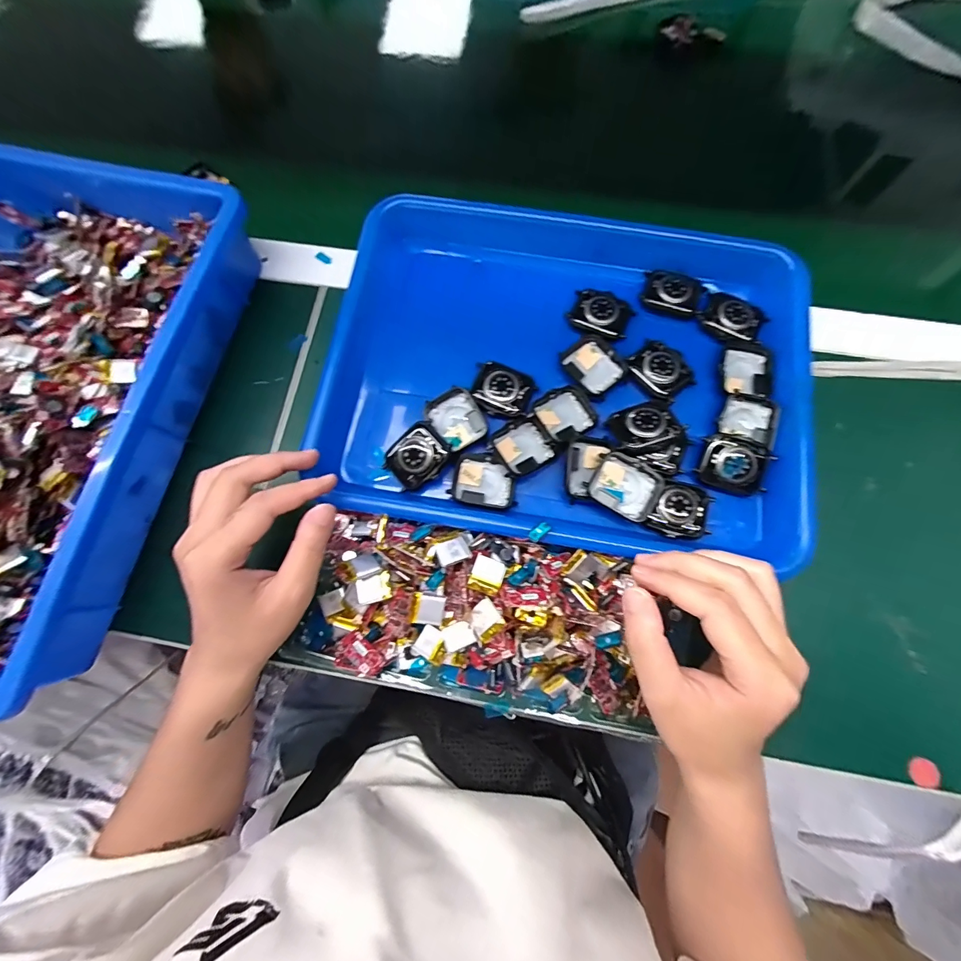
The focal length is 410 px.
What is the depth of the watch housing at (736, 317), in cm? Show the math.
Endpoints: (700, 311), (757, 339)
Actual size ≈ 4.7 cm
Apparent size = sqrt((757 - 700)^2 + (339 - 311)^2) = 64 px
Depth = focal length * actual size / apparent size = 410 * 4.7 / 64 = 30.1 cm
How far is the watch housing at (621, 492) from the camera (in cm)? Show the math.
Endpoints: (596, 471), (655, 504)
Actual size ≈ 4.4 cm
Apparent size = sqrt((655 - 596)^2 + (504 - 471)^2) = 68 px
Depth = focal length * actual size / apparent size = 410 * 4.4 / 68 = 26.5 cm
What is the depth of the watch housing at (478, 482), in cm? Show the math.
Endpoints: (452, 482), (514, 482)
Actual size ≈ 4.3 cm
Apparent size = 514 - 452 = 62 px
Depth = focal length * actual size / apparent size = 410 * 4.3 / 62 = 28.4 cm
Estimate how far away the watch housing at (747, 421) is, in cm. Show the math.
Endpoints: (720, 413), (775, 434)
Actual size ≈ 4.1 cm
Apparent size = sqrt((775 - 720)^2 + (434 - 413)^2) = 59 px
Depth = focal length * actual size / apparent size = 410 * 4.1 / 59 = 28.5 cm
